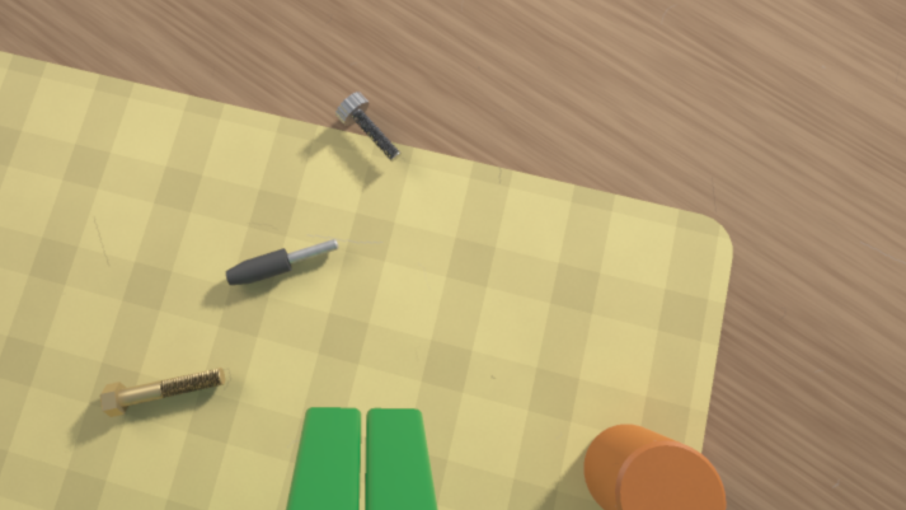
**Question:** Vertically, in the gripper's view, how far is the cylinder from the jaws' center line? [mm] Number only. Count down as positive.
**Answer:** 38

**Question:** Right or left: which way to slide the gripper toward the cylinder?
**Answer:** right

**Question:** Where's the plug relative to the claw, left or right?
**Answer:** left

